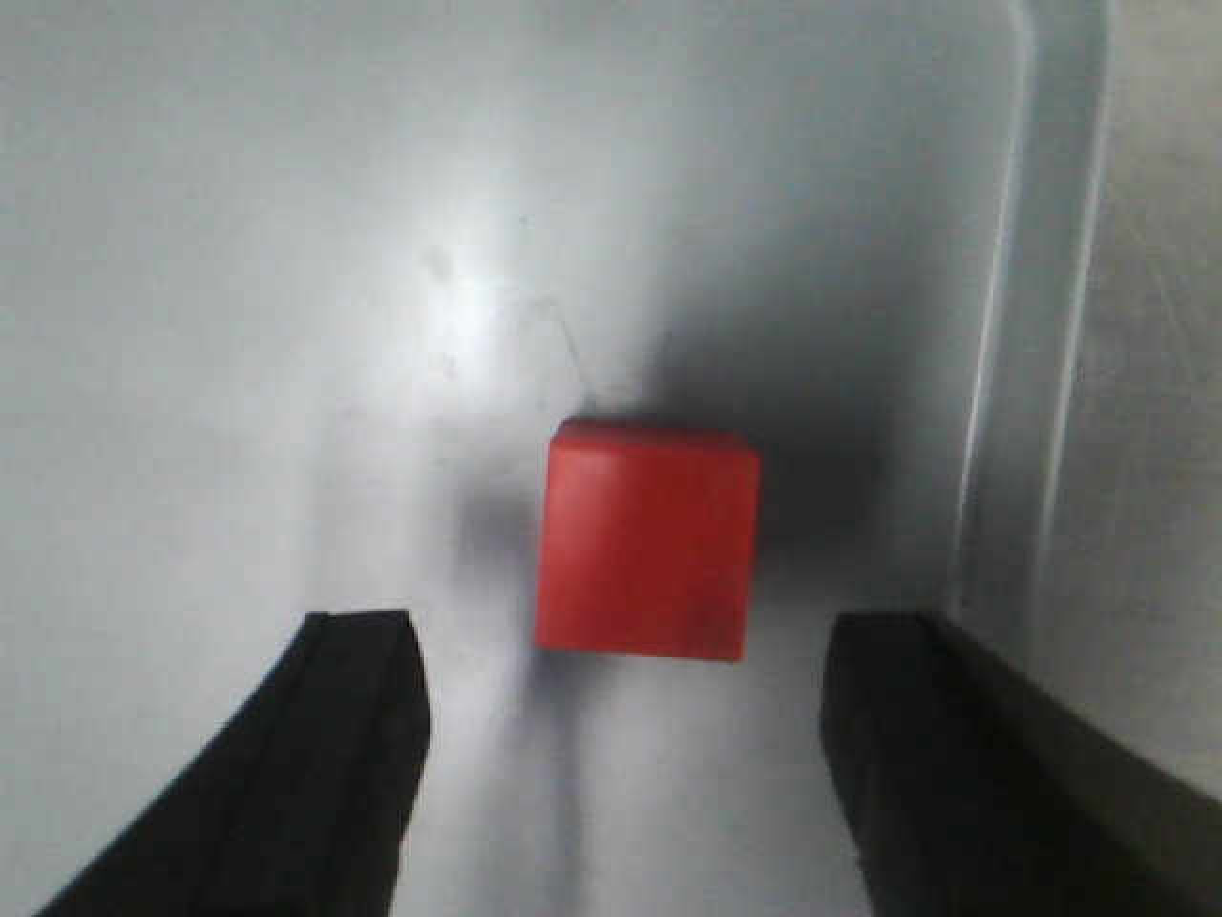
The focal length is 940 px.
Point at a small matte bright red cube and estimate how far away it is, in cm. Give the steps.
Pixel: (646, 554)
Edge pixels: (542, 533), (754, 549)
Span in pixels = √((754 − 542)² + (549 − 533)²) = 213 px
Real span ≈ 3.4 cm
Depth = focal length × real span ÷ span in pixels = 940 × 3.4 ÷ 213 = 15.0 cm
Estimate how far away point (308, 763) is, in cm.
8.5
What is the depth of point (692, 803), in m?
0.198
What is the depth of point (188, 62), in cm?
18.1
